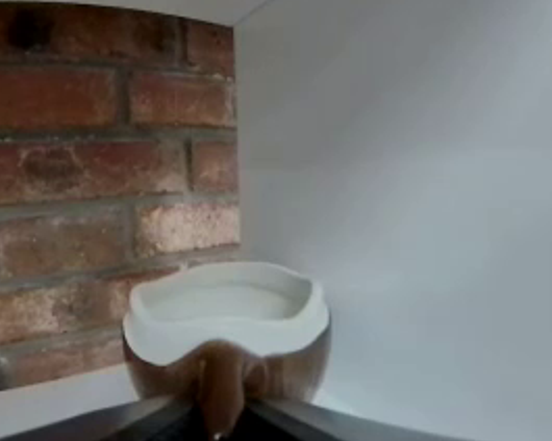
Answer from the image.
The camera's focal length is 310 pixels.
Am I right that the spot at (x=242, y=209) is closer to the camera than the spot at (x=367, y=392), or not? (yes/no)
No
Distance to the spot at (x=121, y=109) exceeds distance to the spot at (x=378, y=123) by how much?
102 mm
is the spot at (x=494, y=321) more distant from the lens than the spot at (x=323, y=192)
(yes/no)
No
